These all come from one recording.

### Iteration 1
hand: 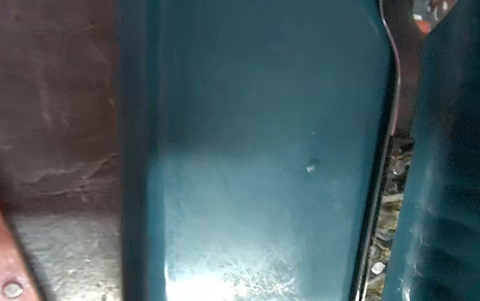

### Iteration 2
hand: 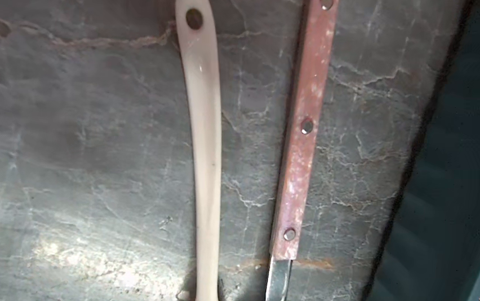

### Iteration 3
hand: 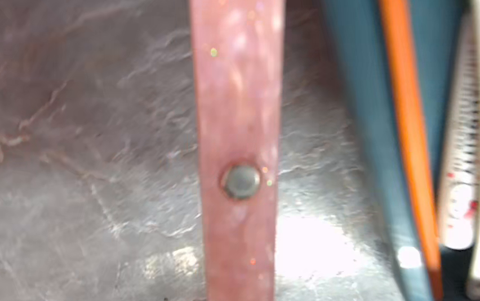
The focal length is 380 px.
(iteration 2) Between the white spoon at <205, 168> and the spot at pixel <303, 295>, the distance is 9 cm.
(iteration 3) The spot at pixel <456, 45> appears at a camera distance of 14 cm.
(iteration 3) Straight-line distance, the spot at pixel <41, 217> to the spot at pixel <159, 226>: 5 cm.
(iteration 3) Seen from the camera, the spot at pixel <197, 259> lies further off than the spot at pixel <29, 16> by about 2 cm.
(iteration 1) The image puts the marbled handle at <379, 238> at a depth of 17 cm.
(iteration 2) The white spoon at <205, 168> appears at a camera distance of 16 cm.
